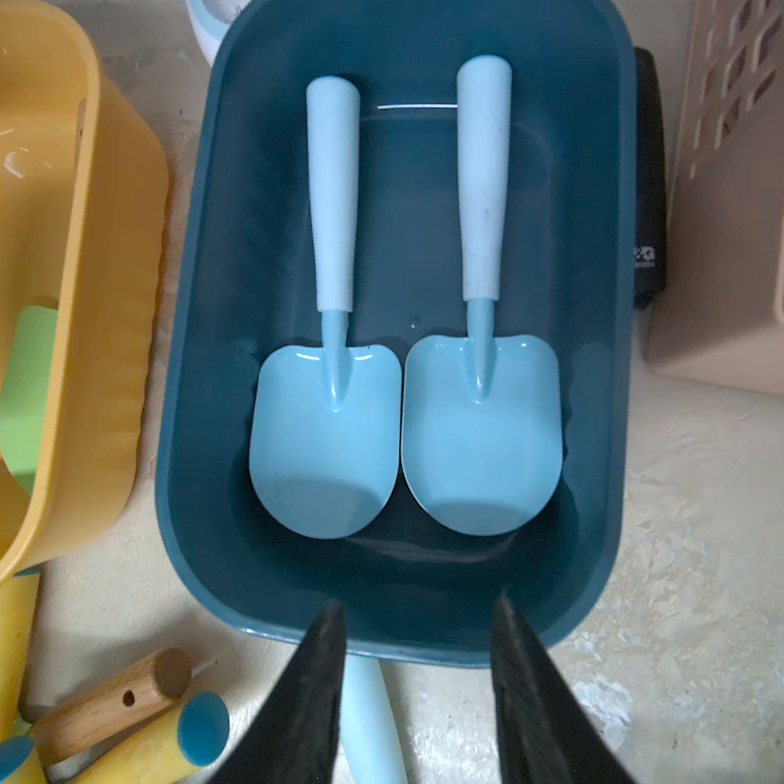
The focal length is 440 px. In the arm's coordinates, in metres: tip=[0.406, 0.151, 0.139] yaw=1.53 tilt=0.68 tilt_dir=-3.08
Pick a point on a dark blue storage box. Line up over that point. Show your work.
Dark blue storage box: pixel (418, 581)
Going straight down, the gripper lands at: (438, 560)
Gap right in the image ≈ -0.009 m
Gap up in the image ≈ -0.007 m
Image right, in the arm's axes = (cos(yaw), sin(yaw)) = (cos(1.53), sin(1.53)) = (0.041, 0.999)
Image up, in the arm's axes = (-sin(yaw), cos(yaw)) = (-0.999, 0.041)
Move = gap right × image right + gap up × image up = -0.009 × (0.041, 0.999) + (-0.007) × (-0.999, 0.041) = (0.007, -0.009) m
Target = tip + move = (0.406, 0.151) + (0.007, -0.009) = (0.413, 0.142) m
Length of the move = √(0.007² + (-0.009)²) = 0.011 m
Lined up before moving (within 0.02 m)? 0.011 < 0.02, so yes
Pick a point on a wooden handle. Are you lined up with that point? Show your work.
Wooden handle: pixel (144, 690)
Going straight down, the gripper lands at: (438, 560)
Gap right in the image ≈ -0.126 m
Gap up in the image ≈ -0.050 m
Image right, in the arm's axes = (cos(yaw), sin(yaw)) = (cos(1.53), sin(1.53)) = (0.041, 0.999)
Image up, in the arm's axes = (-sin(yaw), cos(yaw)) = (-0.999, 0.041)
Move = gap right × image right + gap up × image up = -0.126 × (0.041, 0.999) + (-0.050) × (-0.999, 0.041) = (0.045, -0.128) m
Target = tip + move = (0.406, 0.151) + (0.045, -0.128) = (0.451, 0.023) m
Length of the move = √(0.045² + (-0.128)²) = 0.136 m
Lined up (within 0.02 m)? 0.136 ≥ 0.02, so no
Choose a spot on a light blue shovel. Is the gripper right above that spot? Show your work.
Light blue shovel: pixel (483, 442)
Going straight down, the gripper lands at: (438, 560)
Gap right in the image ≈ 0.021 m
Gap up in the image ≈ 0.050 m
Image right, in the arm's axes = (cos(yaw), sin(yaw)) = (cos(1.53), sin(1.53)) = (0.041, 0.999)
Image up, in the arm's axes = (-sin(yaw), cos(yaw)) = (-0.999, 0.041)
Move = gap right × image right + gap up × image up = 0.021 × (0.041, 0.999) + 0.050 × (-0.999, 0.041) = (-0.049, 0.023) m
Target = tip + move = (0.406, 0.151) + (-0.049, 0.023) = (0.357, 0.174) m
Length of the move = √((-0.049)² + 0.023²) = 0.054 m
Lined up (within 0.02 m)? 0.054 ≥ 0.02, so no
